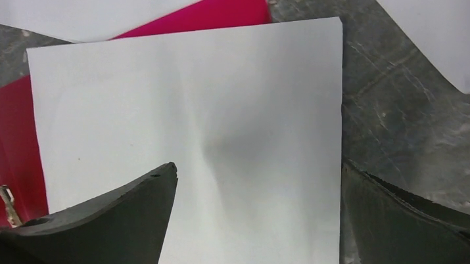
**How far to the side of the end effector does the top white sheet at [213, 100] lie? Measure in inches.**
left by 1.0 inches

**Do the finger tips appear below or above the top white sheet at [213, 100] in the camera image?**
below

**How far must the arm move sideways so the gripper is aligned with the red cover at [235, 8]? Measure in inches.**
left by 0.5 inches

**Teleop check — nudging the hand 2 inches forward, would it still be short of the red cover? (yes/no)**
yes

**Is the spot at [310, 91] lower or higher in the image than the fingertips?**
higher

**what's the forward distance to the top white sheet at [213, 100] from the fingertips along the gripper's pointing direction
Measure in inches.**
1.6 inches

